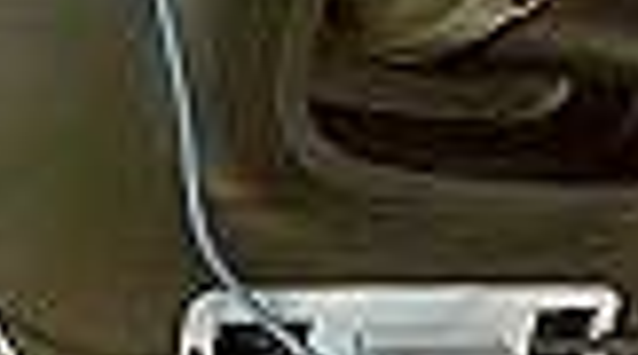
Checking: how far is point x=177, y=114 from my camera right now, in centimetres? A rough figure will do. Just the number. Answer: 22
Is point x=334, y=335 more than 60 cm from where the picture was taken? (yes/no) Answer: No.
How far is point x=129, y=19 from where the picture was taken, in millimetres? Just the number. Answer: 207
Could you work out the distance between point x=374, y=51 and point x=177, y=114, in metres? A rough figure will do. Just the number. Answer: 0.06
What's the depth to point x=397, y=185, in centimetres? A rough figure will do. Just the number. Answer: 24
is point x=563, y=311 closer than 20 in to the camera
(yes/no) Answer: Yes.
